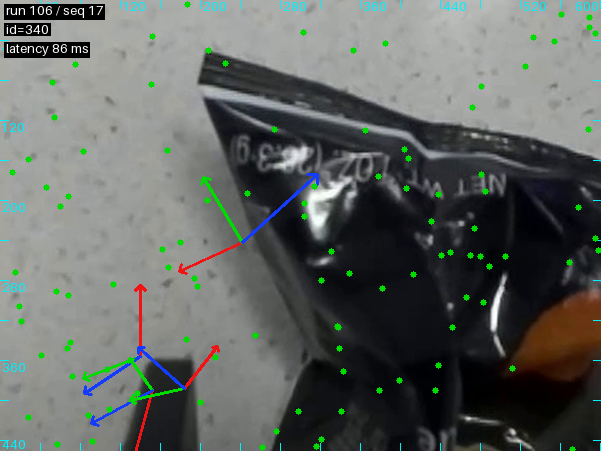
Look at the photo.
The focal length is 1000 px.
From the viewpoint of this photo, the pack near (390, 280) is 18 centimetres away.
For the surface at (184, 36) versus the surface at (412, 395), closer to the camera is the surface at (412, 395).
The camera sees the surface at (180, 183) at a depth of 24 centimetres.
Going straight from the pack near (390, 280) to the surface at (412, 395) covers 2 centimetres.
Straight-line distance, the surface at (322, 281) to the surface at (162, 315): 7 centimetres.
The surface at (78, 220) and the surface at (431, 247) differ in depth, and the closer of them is the surface at (431, 247).
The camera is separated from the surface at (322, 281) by 19 centimetres.
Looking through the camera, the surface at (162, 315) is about 25 centimetres away.
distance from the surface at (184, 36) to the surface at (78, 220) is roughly 5 centimetres
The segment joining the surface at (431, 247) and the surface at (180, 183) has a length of 8 centimetres.
